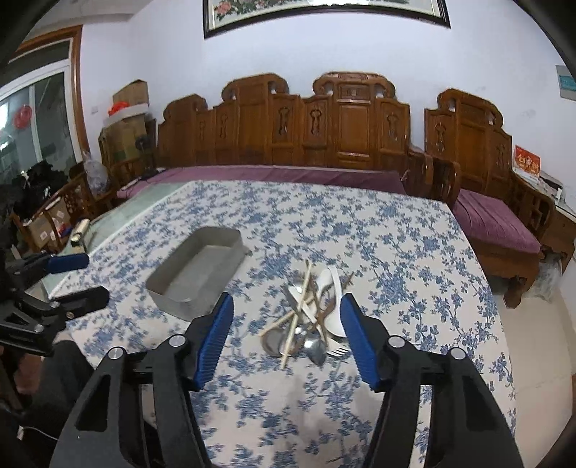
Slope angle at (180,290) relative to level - 1 deg
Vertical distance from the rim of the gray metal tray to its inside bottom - 2.0 in
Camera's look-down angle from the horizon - 33 deg
